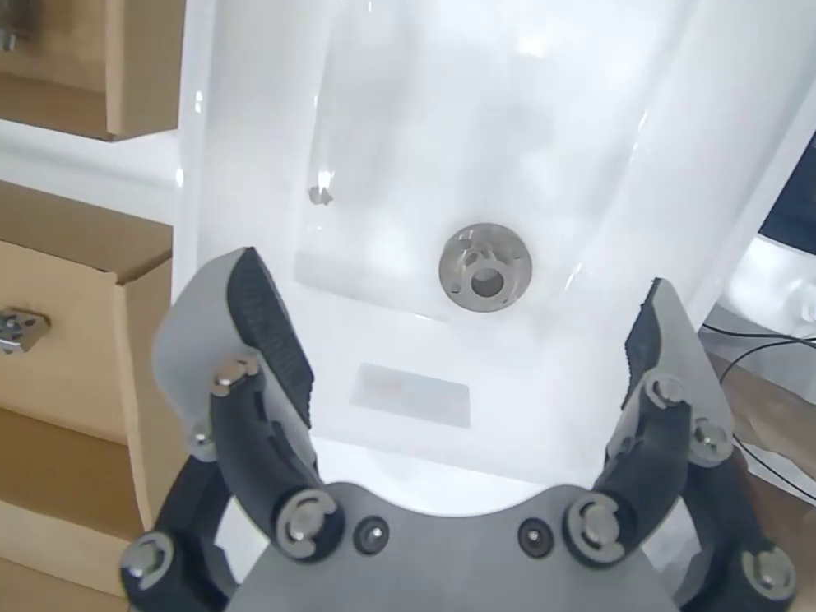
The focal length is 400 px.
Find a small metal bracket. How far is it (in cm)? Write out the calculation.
Position in the image: (11, 328)
Edges: (6, 354), (17, 309)
Size in the image = √((17 - 6)² + (354 - 309)²) = 46 px
Actual size ≈ 2.9 cm
Depth = focal length · actual size / size in the image = 400 · 2.9 / 46 = 25.2 cm
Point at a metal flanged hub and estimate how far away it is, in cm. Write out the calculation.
Position in the image: (486, 265)
Edges: (439, 267), (531, 267)
Size in the image = 531 - 439 = 92 px
Actual size ≈ 5.5 cm
Depth = focal length · actual size / size in the image = 400 · 5.5 / 92 = 23.9 cm
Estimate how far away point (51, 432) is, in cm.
28.6
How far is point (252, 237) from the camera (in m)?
0.231
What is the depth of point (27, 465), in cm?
26.3
